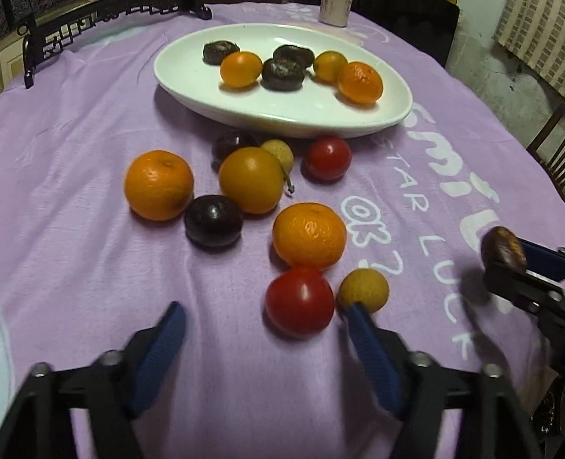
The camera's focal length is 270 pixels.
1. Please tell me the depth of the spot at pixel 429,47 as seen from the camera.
1133 mm
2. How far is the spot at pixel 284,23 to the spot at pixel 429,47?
1303 mm
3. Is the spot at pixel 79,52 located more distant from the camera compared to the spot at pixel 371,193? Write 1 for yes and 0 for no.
1
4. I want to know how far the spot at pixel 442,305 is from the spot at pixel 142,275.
173 mm
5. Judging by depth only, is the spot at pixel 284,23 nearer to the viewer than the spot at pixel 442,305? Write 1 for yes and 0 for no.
0
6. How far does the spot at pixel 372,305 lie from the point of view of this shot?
122 mm
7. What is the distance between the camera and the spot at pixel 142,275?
126 mm
